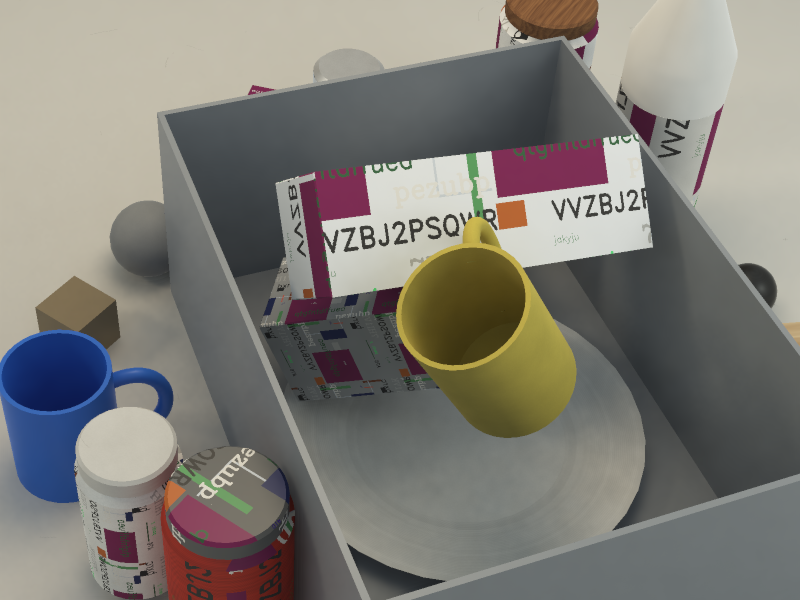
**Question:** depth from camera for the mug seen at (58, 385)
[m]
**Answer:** 0.945 m.

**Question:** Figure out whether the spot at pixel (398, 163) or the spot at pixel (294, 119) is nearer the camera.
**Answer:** The spot at pixel (398, 163).

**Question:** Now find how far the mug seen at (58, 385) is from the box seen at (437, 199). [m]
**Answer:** 0.289 m.

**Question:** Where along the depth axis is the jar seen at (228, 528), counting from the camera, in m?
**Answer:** 0.761 m.

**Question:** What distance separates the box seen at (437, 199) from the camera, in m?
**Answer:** 0.855 m.

